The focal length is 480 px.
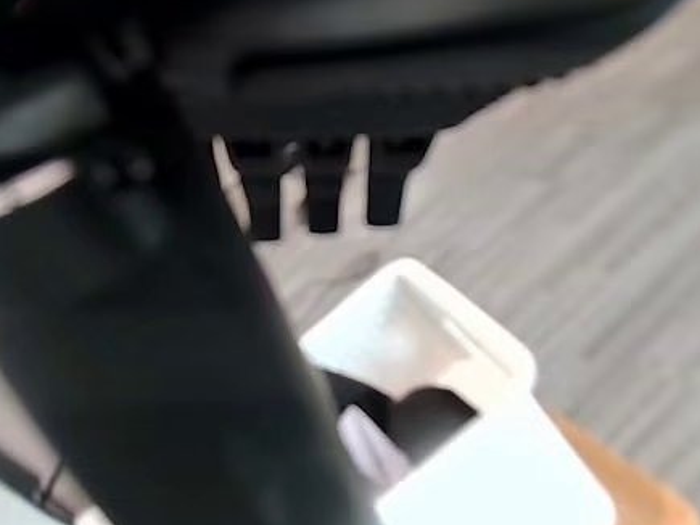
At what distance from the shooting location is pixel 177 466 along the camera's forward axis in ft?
0.198

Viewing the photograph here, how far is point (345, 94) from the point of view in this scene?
0.063 metres

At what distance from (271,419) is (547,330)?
108.4cm

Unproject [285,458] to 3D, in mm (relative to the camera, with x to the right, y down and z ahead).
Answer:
(-9, 27, 67)

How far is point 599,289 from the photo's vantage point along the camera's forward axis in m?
1.034

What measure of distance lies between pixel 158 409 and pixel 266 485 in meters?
0.019

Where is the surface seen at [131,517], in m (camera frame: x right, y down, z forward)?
(-0.027, 0.032, 0.061)

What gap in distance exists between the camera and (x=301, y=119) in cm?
6.9

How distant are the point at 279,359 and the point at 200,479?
1.8cm

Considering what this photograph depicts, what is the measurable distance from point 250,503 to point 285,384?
1.7 centimetres

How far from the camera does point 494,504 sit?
0.324m

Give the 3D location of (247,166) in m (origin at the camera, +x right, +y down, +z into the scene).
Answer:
(-0.023, -0.021, 0.104)

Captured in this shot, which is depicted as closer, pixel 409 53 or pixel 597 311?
pixel 409 53

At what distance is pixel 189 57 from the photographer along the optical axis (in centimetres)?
5.2

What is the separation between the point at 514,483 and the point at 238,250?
0.321 meters

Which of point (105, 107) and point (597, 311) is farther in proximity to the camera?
point (597, 311)

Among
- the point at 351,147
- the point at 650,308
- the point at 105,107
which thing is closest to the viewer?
the point at 105,107

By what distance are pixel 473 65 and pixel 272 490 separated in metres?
0.061

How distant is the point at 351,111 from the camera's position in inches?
2.71

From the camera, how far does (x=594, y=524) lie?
33.2cm

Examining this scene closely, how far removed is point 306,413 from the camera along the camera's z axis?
6.8cm

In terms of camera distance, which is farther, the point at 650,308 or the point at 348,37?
the point at 650,308

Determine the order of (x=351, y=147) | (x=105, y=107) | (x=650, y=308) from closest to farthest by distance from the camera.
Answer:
(x=105, y=107) → (x=351, y=147) → (x=650, y=308)
